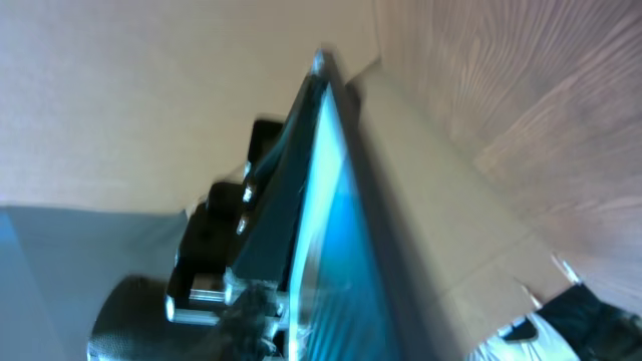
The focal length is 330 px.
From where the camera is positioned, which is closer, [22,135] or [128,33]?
[128,33]

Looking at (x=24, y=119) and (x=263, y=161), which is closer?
(x=263, y=161)

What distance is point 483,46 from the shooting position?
1.487ft

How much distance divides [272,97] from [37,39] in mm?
444

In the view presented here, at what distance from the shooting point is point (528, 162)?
22.54 inches

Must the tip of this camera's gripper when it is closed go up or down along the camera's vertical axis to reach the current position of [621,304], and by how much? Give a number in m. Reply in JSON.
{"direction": "down", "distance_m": 0.216}

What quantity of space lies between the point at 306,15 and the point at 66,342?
6.856 feet

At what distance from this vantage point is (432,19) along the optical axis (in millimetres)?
521

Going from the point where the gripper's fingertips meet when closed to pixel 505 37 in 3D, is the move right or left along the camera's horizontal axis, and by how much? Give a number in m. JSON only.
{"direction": "right", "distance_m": 0.232}

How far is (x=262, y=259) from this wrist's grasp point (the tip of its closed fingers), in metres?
0.033

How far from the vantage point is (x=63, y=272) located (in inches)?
67.24

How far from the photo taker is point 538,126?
470 millimetres

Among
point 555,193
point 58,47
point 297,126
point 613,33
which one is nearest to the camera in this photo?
point 297,126

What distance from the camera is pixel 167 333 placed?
0.178 m

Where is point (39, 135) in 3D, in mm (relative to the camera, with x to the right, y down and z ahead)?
(-424, -65, 491)

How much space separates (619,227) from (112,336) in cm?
61.9

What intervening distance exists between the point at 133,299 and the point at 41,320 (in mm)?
2037

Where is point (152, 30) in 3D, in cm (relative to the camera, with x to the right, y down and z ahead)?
(-23.2, -20.8, 45.2)

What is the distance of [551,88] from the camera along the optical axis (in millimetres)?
392

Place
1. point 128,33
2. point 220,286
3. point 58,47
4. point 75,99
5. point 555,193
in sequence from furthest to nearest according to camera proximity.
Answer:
point 555,193 > point 75,99 > point 128,33 > point 58,47 > point 220,286

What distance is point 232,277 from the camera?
12.1 cm

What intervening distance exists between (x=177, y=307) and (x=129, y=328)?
7.1 cm

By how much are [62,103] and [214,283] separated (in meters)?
0.490

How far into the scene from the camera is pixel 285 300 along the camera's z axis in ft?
0.415

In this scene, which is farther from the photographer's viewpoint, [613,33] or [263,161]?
[613,33]

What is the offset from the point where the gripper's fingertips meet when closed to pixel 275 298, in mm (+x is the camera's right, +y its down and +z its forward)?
(-16, 12, 31)

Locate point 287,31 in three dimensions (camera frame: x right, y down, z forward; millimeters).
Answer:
(-58, -277, 611)
